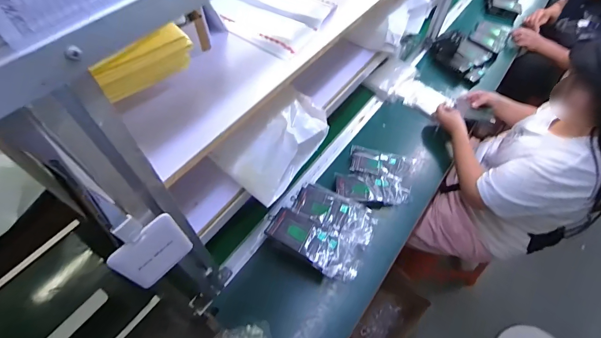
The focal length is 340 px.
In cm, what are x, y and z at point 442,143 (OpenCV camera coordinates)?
(44.9, -8.2, 102.2)

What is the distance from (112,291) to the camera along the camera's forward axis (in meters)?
0.700

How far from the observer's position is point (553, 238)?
102.3 cm

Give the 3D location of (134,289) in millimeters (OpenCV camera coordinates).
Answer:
(-331, 241, 718)

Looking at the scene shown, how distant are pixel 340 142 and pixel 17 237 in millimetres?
921

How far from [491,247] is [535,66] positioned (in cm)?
82.5

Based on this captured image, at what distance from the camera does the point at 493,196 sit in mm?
879

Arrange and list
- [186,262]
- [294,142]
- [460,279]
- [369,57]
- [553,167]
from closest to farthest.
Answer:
[186,262] < [294,142] < [553,167] < [369,57] < [460,279]

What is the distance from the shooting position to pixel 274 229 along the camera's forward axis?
0.788m

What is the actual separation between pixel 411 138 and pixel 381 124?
11.4 cm

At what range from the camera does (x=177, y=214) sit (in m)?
0.400

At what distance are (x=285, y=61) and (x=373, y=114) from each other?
0.639m

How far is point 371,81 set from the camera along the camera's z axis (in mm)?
1124

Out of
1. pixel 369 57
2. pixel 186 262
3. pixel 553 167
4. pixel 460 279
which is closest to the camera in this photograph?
pixel 186 262

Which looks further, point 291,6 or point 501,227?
point 501,227

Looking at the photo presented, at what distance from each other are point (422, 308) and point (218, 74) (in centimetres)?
113.9

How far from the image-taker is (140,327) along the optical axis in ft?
2.379

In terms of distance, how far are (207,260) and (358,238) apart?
1.275 feet

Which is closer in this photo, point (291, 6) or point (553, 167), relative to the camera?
point (291, 6)

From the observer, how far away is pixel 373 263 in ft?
2.766

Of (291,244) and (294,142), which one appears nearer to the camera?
(294,142)

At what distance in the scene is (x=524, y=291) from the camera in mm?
1273

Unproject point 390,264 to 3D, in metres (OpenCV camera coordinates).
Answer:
(0.232, 0.244, 0.856)
